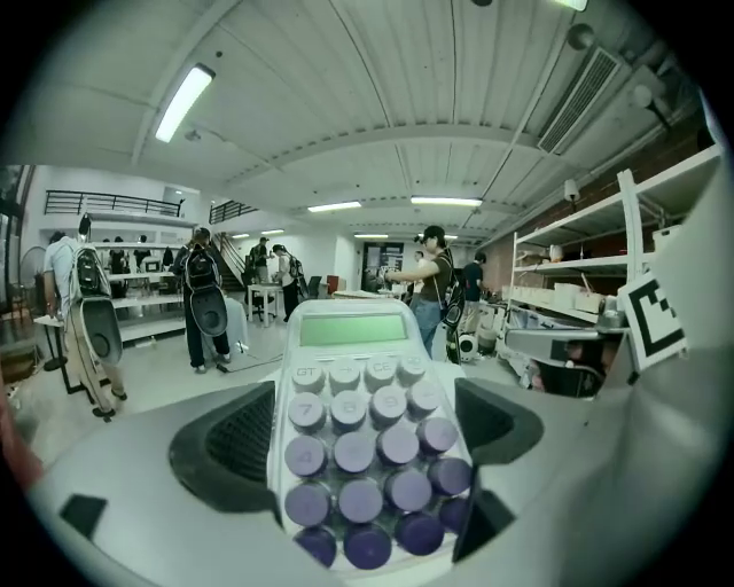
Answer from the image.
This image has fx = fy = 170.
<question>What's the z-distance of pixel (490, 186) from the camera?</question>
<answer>2.37 metres</answer>
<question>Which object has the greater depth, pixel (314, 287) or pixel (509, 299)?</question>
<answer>pixel (314, 287)</answer>
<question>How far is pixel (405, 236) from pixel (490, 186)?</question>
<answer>2.65 metres</answer>
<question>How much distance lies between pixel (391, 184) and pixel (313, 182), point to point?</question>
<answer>1.57 metres</answer>
